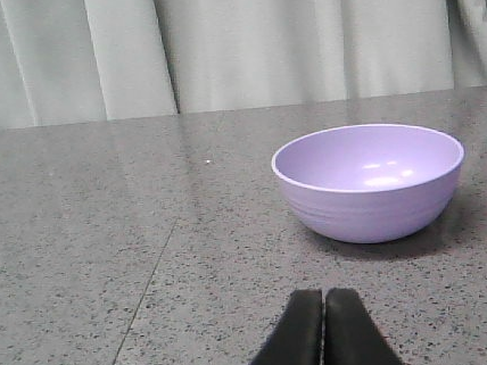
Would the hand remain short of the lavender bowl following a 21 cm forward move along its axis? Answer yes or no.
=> yes
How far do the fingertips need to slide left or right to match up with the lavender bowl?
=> right by 1.7 cm
